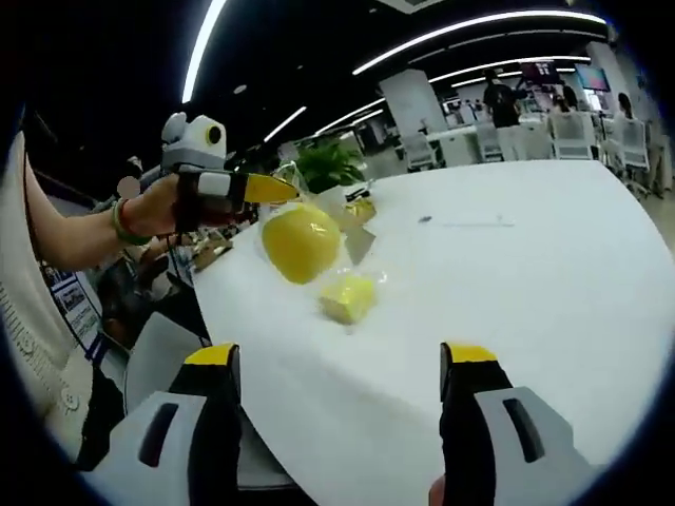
**Can the hand, opened 14 cm, get around the yellow block @ [301, 241]? Return a boolean.**
true

**How much distance separates the camera from the white table @ [506, 274]? In centimeters, please. Leave out the unit.**
28.7

**Seen from the camera, which is farther off, the potted plant @ [328, 163] or the yellow block @ [301, 241]?**
potted plant

